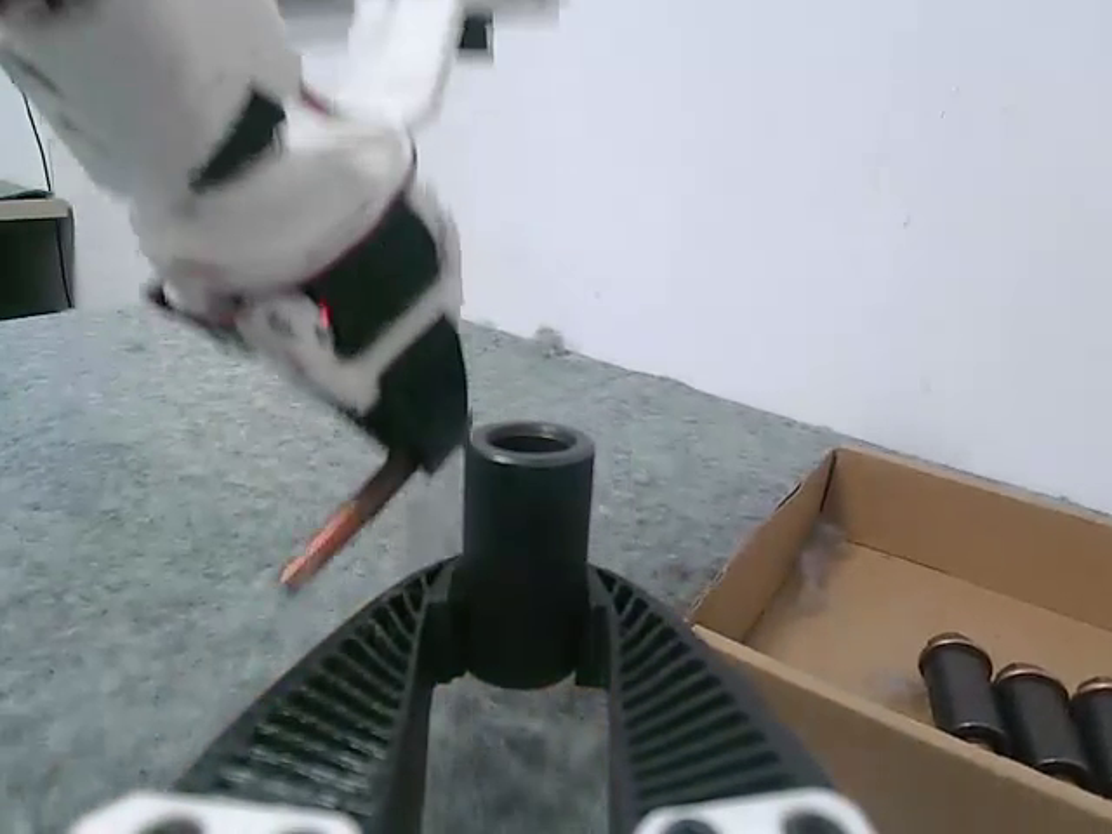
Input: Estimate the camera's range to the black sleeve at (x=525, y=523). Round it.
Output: ~11 cm.
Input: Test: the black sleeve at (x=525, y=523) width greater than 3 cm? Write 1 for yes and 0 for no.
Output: 0
